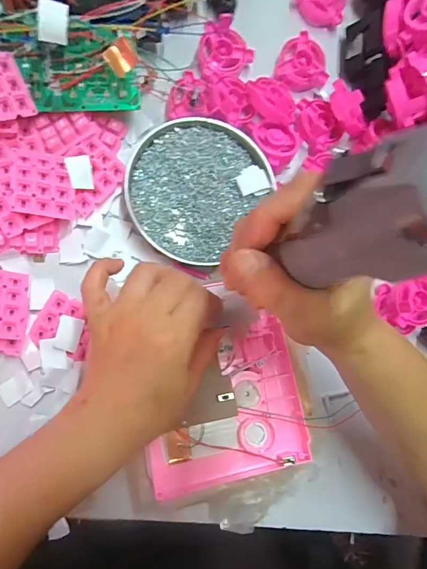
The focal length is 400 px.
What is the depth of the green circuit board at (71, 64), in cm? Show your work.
Endpoints: (20, 72), (132, 72)
Actual size ≈ 9.6 cm
Apparent size = 132 − 20 = 112 px
Distance from the camera = focal length × actual size / apparent size = 400 × 9.6 / 112 = 34.3 cm
